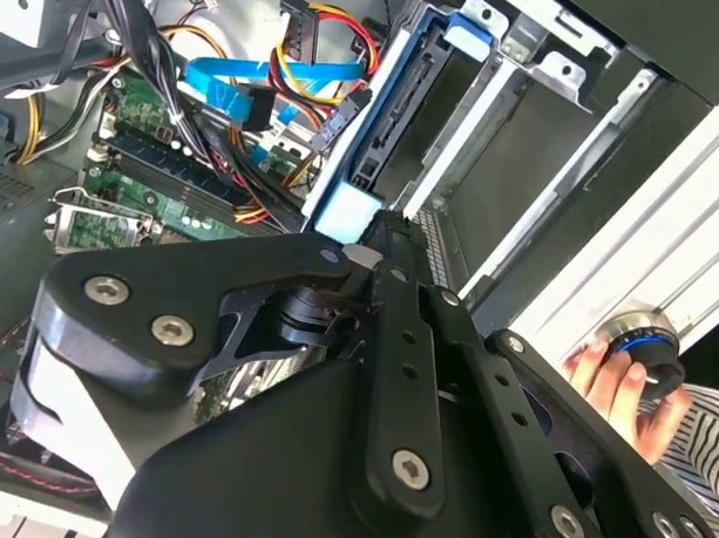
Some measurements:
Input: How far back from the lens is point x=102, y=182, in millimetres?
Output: 349 mm
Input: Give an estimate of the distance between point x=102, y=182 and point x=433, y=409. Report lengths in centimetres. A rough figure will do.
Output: 35 cm
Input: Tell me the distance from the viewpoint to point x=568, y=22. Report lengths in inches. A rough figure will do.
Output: 6 in
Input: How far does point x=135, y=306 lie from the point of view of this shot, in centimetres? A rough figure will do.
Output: 7 cm
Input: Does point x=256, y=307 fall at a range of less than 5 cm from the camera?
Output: nope
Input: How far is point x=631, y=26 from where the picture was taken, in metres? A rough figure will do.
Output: 0.15 m
